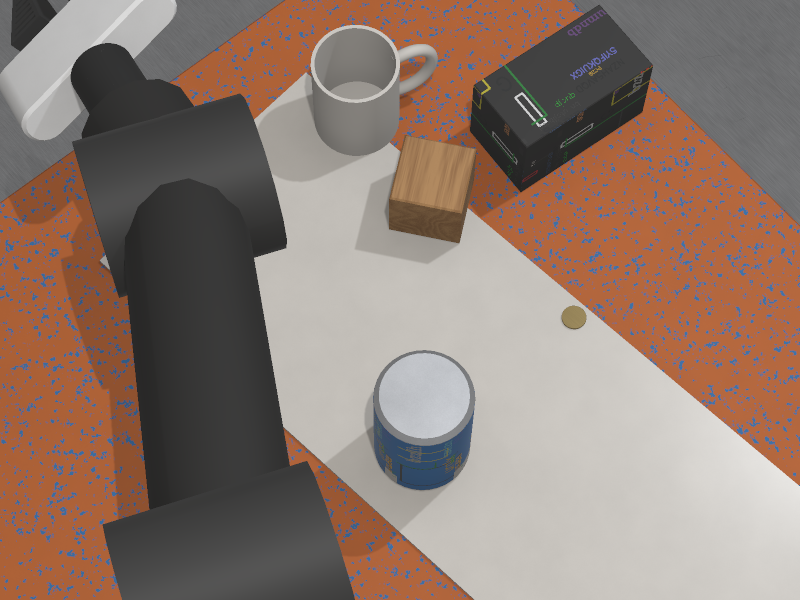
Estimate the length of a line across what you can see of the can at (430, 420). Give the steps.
Actual span ≈ 7.1 cm
Opposite edges: (374, 420), (472, 420)
Apparent span = 472 - 374 = 98 px
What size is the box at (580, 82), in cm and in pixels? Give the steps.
Actual span ≈ 14.8 cm
Opposite edges: (483, 147), (636, 46)
Apparent span = sqrt((636 - 483)^2 + (147 - 46)^2) = 183 px
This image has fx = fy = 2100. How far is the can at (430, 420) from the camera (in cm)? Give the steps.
Depth = focal length * actual span / apparent span = 2100 * 7.1 / 98 = 152.1 cm
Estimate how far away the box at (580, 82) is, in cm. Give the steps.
Depth = focal length * actual span / apparent span = 2100 * 14.8 / 183 = 169.8 cm
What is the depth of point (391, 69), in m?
1.69
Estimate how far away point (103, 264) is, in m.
1.68
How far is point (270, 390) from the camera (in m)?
1.11
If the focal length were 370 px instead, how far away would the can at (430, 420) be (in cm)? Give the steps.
Depth = focal length * actual span / apparent span = 370 * 7.1 / 98 = 26.8 cm
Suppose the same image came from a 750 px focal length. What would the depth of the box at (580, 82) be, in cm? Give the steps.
Depth = focal length * actual span / apparent span = 750 * 14.8 / 183 = 60.7 cm
